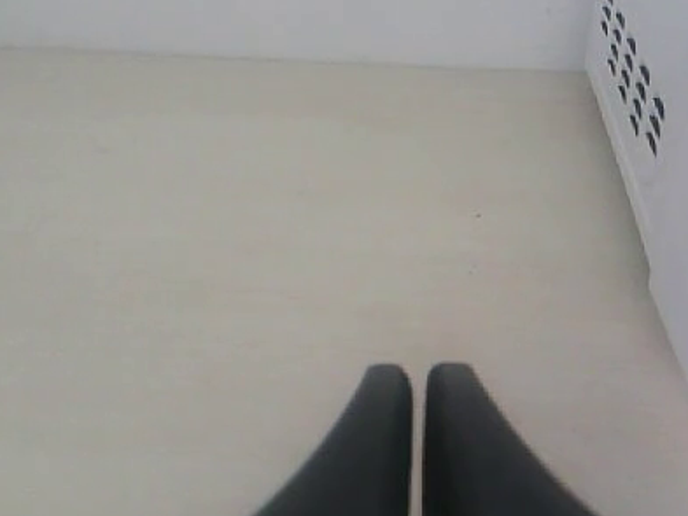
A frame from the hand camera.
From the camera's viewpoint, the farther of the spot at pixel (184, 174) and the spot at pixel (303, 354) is the spot at pixel (184, 174).
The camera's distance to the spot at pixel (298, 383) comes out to 15.0 inches.
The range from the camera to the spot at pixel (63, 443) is 14.2 inches.
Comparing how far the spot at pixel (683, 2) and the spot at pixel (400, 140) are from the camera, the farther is the spot at pixel (400, 140).
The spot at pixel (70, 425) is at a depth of 14.5 inches.
